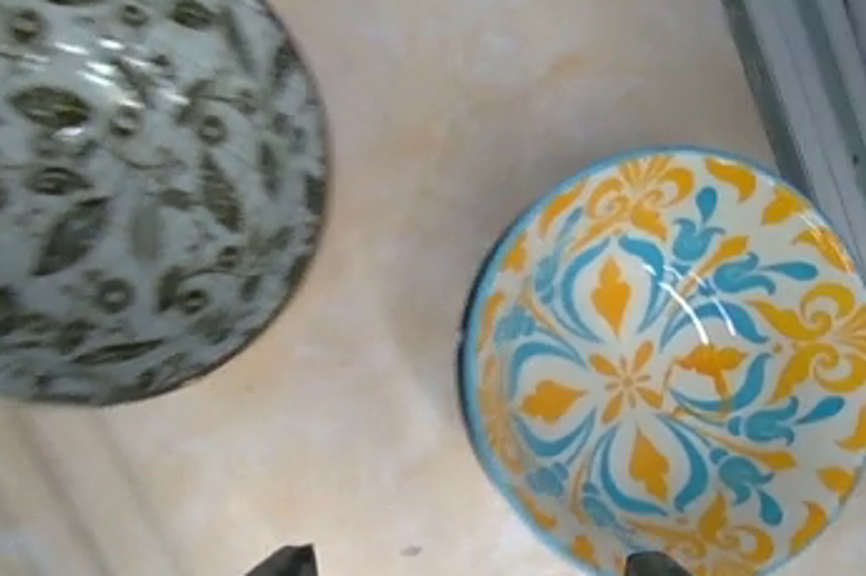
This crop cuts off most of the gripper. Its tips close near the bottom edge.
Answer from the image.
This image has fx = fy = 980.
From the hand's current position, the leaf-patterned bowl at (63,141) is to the left.
